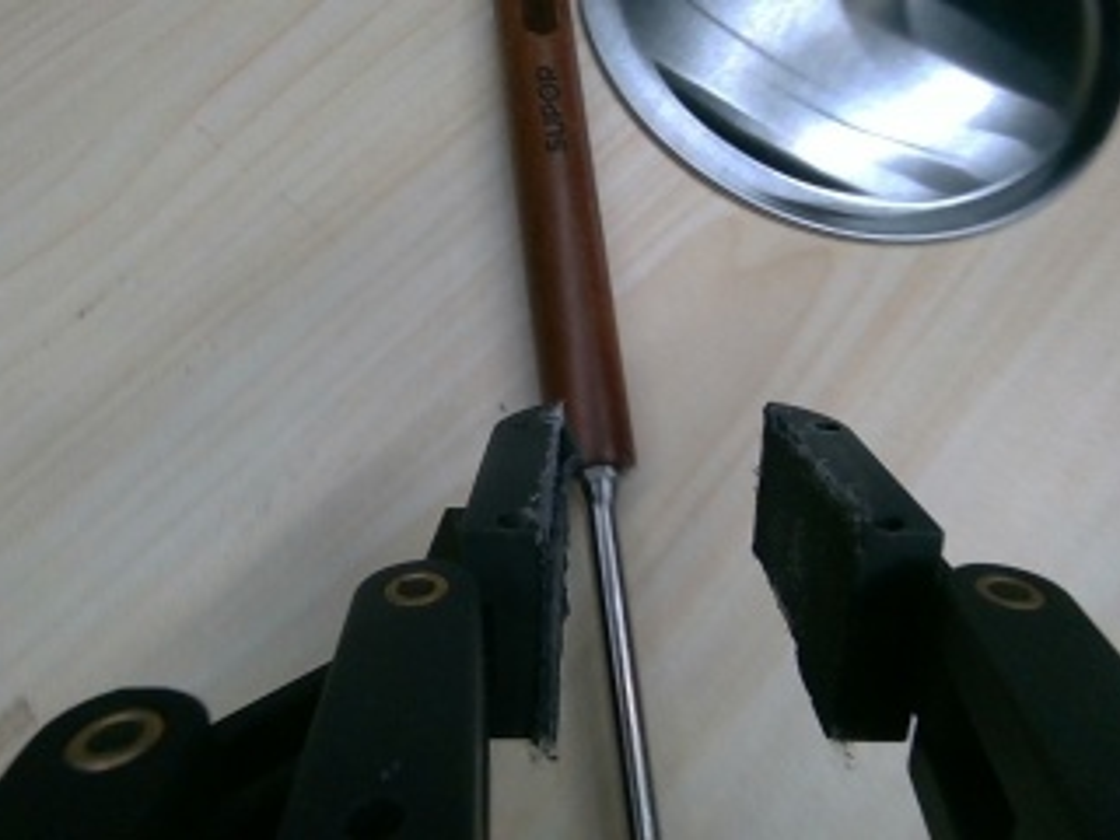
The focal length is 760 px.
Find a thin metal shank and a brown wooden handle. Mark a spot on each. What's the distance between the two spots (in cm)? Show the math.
Thin metal shank: pixel (600, 477), depth ≈ 15.6 cm
Brown wooden handle: pixel (579, 365), depth ≈ 15.8 cm
Gap across the image ≈ 2.3 cm
Depth gap = 15.8 - 15.6 = 0.2 cm
Distance = sqrt(gap across the image^2 + depth gap^2) = sqrt(2.3^2 + 0.2^2) = 2.3 cm
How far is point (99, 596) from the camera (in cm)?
14.8
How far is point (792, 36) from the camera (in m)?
0.188
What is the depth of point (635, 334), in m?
0.170
